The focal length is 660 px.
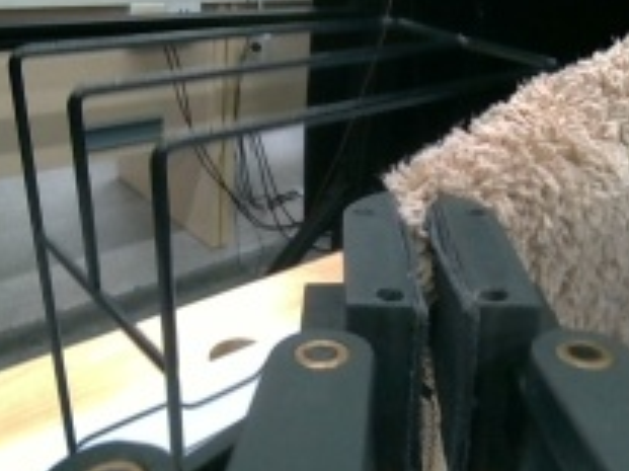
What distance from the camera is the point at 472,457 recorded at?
0.271 ft

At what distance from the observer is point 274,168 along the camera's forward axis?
6.512 feet

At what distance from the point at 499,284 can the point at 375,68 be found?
4.633 ft

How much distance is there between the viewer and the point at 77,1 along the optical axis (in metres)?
1.28

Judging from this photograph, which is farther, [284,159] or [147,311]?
[284,159]

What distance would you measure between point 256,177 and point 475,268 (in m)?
1.82

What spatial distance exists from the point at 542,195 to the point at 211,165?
5.262 feet

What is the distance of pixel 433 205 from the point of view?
0.11 m

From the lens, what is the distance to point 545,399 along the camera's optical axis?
66 mm

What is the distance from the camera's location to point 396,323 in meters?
0.08

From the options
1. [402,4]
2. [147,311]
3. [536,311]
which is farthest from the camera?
[147,311]

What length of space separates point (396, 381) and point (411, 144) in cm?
151.3

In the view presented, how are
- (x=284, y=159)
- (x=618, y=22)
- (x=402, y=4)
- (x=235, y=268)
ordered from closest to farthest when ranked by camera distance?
1. (x=618, y=22)
2. (x=402, y=4)
3. (x=235, y=268)
4. (x=284, y=159)

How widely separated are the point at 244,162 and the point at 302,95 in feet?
0.79

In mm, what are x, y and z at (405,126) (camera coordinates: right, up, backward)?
(217, 258, -1534)

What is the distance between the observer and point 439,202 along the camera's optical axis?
10.9 centimetres

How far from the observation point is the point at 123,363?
50.9 cm

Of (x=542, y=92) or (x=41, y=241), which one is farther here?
(x=41, y=241)

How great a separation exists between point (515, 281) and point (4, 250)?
1.83 meters

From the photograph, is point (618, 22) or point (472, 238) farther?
point (618, 22)

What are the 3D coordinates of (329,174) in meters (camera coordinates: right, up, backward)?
(0.040, 0.149, -1.608)

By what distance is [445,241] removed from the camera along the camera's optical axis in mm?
94

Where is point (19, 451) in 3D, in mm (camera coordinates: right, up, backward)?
(-177, -130, -409)
